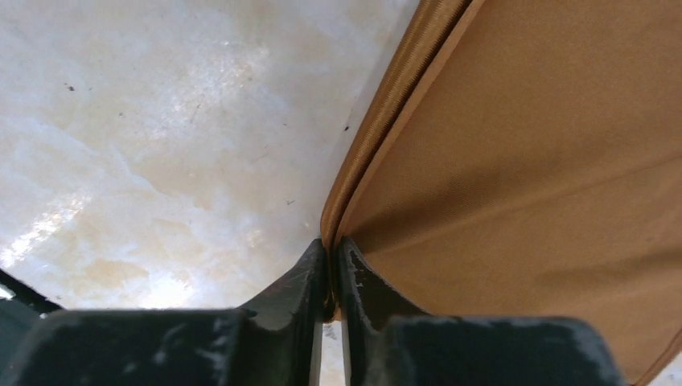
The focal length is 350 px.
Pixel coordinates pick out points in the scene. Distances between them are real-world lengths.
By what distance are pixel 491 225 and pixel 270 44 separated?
11.8 centimetres

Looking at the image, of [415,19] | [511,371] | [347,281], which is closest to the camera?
[511,371]

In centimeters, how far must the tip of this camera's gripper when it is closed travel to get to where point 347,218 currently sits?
1.5

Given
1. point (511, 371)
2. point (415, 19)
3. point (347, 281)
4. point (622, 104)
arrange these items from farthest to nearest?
1. point (622, 104)
2. point (415, 19)
3. point (347, 281)
4. point (511, 371)

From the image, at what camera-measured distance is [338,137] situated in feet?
0.433

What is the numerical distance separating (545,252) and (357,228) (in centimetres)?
9.6

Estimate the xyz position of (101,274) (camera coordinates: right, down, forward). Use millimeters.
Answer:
(-100, 33, 144)

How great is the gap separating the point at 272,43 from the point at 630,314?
234mm

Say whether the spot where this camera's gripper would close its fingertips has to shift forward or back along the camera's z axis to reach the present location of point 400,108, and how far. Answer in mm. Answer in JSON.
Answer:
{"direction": "back", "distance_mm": 22}

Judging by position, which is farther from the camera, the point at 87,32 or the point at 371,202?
the point at 371,202

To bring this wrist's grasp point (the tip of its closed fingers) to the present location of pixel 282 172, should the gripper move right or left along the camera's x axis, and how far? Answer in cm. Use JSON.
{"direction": "left", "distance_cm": 1.9}

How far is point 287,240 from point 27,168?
97 mm

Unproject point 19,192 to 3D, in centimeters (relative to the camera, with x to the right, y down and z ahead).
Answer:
(-11.7, -0.1, 12.5)

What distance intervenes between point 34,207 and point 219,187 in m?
0.068

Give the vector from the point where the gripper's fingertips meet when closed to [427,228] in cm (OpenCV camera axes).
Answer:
(4.1, -0.6, 0.2)

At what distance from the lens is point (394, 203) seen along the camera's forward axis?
14.4 centimetres

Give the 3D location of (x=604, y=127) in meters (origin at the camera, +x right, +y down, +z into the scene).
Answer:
(0.108, -0.028, 0.141)

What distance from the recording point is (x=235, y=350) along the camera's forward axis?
1.21 inches

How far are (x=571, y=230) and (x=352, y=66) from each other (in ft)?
0.424

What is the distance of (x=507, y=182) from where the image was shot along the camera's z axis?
0.480 feet

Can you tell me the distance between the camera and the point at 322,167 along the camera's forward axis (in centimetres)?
13.6

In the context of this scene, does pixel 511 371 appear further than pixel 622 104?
No

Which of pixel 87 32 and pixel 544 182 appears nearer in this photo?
pixel 87 32

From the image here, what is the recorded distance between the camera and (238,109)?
0.123 m

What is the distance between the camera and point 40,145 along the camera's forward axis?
12.0cm

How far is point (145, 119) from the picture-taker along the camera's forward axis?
12.0cm

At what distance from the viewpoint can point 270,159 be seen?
0.132 m
